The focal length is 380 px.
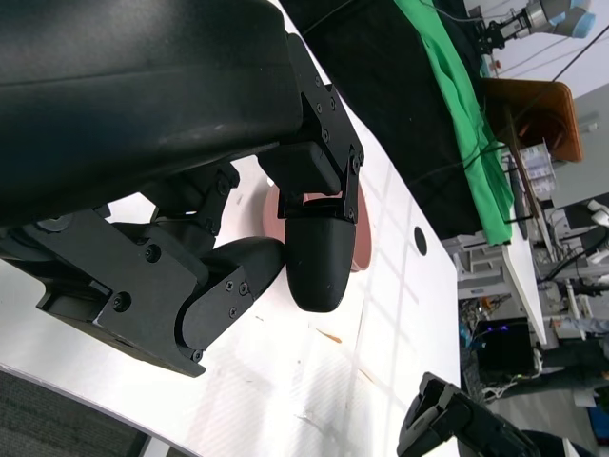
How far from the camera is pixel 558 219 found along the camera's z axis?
2949 millimetres

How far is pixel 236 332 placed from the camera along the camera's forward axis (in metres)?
0.31

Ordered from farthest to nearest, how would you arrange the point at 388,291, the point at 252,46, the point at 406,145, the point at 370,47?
the point at 406,145
the point at 370,47
the point at 388,291
the point at 252,46

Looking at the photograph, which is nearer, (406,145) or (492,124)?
(406,145)

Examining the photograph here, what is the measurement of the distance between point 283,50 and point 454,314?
772 millimetres

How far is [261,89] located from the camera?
83mm

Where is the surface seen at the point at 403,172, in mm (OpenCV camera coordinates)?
(246, -146, 984)

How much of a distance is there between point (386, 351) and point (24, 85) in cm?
51.1

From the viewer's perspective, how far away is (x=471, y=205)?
103.0cm

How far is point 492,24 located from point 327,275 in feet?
4.34

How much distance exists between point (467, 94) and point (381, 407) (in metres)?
0.79

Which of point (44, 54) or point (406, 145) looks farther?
point (406, 145)

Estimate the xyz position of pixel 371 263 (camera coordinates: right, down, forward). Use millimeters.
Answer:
(87, 49, 534)

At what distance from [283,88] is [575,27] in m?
1.54

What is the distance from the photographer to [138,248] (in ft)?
0.28

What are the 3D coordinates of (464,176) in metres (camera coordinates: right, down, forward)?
(0.396, -0.133, 0.961)

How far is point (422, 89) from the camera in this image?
0.80m

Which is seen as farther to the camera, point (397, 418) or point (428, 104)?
point (428, 104)

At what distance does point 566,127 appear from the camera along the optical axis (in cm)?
97.9

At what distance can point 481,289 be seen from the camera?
146.5 centimetres

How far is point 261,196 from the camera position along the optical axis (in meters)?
0.38

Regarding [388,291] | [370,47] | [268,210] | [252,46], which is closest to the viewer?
[252,46]

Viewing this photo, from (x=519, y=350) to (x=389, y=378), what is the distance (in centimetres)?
254.1
